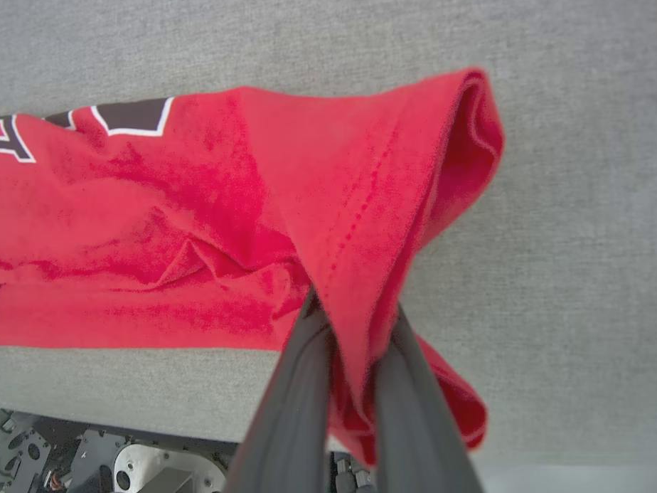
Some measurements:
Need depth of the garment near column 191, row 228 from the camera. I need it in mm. About 160 mm.
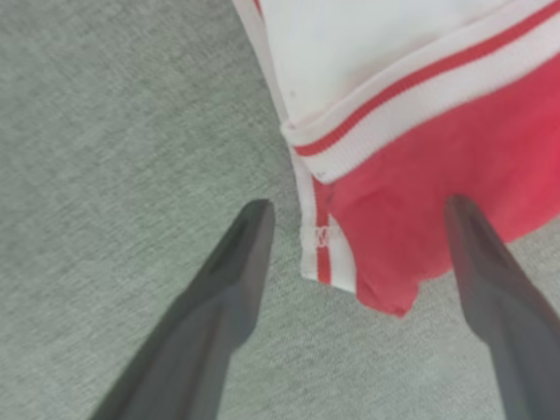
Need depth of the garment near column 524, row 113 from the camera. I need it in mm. About 105 mm.
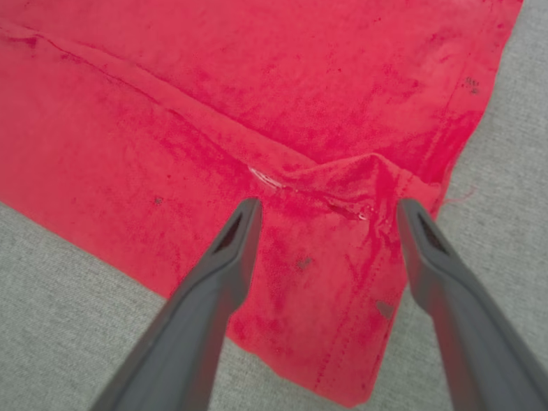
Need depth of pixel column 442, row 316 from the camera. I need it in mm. About 71 mm.
